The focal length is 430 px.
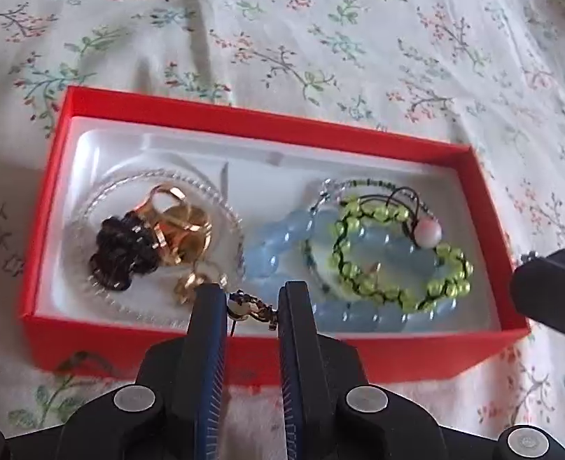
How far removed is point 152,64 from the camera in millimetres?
268

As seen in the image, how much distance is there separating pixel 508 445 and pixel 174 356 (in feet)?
0.208

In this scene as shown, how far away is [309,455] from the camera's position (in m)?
0.075

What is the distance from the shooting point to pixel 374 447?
0.076 m

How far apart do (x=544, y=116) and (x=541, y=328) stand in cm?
22.7

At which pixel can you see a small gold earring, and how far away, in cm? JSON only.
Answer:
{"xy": [254, 308], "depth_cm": 17.2}

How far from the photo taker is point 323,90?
30.4cm

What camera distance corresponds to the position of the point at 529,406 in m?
0.233

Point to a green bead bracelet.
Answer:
[398, 247]

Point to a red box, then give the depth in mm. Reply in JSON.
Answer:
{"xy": [398, 357], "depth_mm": 182}

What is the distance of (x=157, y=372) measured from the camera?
0.093m

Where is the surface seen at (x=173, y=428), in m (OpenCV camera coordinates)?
(-0.017, 0.032, 0.077)

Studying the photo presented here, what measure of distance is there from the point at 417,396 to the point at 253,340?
0.107 m

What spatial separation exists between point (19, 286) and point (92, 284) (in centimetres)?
4.8

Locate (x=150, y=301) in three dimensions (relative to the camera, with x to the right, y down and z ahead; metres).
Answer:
(-0.044, 0.025, 0.169)

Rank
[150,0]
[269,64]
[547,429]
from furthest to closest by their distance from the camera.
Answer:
[150,0] → [269,64] → [547,429]

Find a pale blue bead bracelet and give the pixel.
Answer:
[278,254]

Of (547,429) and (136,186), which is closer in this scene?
(136,186)

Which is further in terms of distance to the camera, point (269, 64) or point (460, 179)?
point (269, 64)

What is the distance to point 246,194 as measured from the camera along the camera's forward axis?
205 millimetres

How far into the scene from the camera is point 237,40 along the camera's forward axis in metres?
0.314
